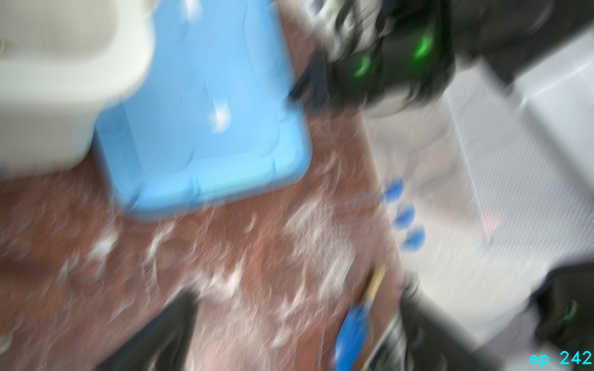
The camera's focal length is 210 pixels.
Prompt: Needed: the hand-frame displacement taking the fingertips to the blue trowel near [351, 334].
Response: right: 107 mm, then down: 319 mm, then forward: 167 mm

